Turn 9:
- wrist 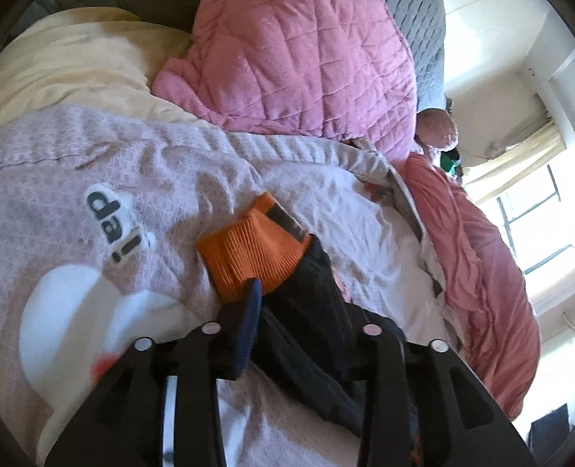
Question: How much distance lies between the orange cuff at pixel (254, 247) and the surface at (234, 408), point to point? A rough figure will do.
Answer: Between the orange cuff at pixel (254, 247) and the surface at (234, 408), the distance is 86 mm.

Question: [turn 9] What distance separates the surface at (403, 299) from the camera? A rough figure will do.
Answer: The surface at (403, 299) sits 310 mm from the camera.

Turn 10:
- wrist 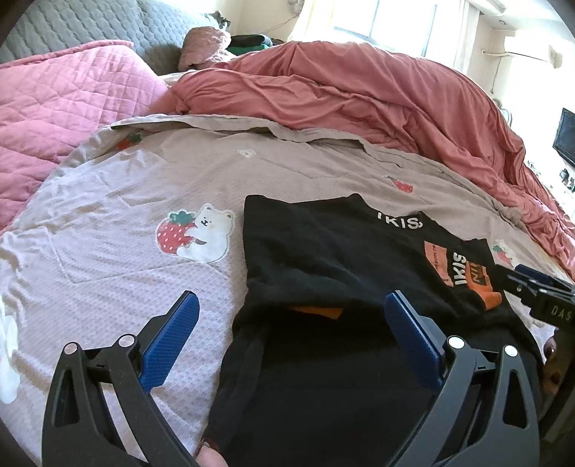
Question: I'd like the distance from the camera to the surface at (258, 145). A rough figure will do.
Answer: The range from the camera to the surface at (258, 145) is 441 mm.

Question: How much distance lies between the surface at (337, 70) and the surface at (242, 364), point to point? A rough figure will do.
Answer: In the real scene, the surface at (337, 70) and the surface at (242, 364) are separated by 671 mm, point to point.

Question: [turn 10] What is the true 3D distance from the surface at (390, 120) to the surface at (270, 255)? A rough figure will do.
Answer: The distance separating the surface at (390, 120) and the surface at (270, 255) is roughly 564 mm.

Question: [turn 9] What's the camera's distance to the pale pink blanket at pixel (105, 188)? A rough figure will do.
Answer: The pale pink blanket at pixel (105, 188) lies at roughly 66 mm from the camera.

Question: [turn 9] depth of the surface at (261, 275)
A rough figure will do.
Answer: The surface at (261, 275) has a depth from the camera of 123 mm.

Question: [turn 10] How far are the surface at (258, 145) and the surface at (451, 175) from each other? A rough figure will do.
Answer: The direct distance between the surface at (258, 145) and the surface at (451, 175) works out to 526 mm.

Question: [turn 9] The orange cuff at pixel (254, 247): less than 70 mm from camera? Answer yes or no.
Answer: No

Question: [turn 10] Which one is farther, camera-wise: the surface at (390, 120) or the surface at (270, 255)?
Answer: In terms of distance to the camera, between the surface at (390, 120) and the surface at (270, 255) the larger belongs to the surface at (390, 120).

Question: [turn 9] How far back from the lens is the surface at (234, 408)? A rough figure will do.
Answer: From the lens, the surface at (234, 408) is about 85 mm away.

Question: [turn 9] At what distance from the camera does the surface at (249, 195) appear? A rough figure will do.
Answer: The surface at (249, 195) sits 149 mm from the camera.

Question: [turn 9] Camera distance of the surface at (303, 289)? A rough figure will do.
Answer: The estimated depth of the surface at (303, 289) from the camera is 141 mm.

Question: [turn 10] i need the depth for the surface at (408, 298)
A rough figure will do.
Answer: The estimated depth of the surface at (408, 298) from the camera is 183 mm.

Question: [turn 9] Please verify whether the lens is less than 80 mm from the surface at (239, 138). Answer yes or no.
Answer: No

